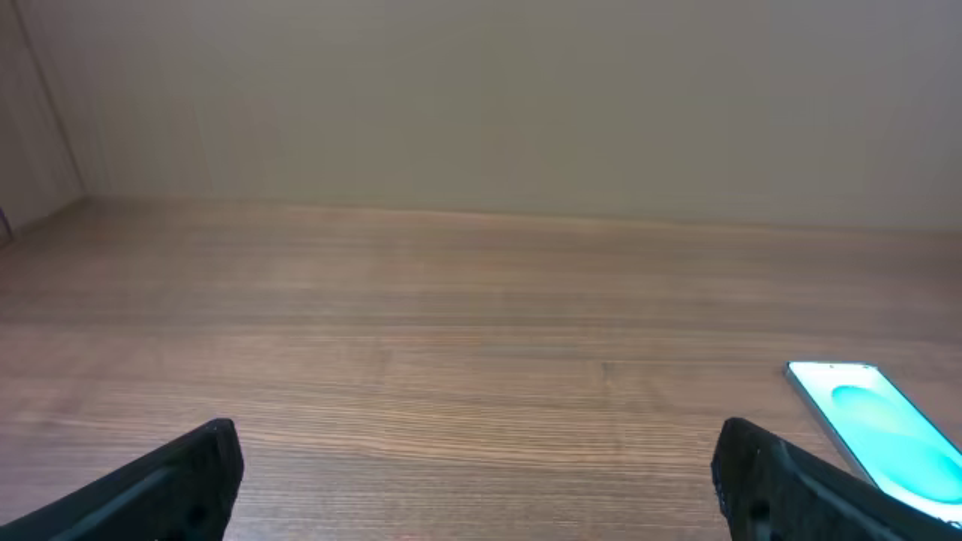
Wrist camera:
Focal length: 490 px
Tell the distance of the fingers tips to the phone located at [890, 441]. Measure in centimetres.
35.0 centimetres

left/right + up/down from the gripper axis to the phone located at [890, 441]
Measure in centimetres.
right: 26.4 centimetres / down: 16.3 centimetres

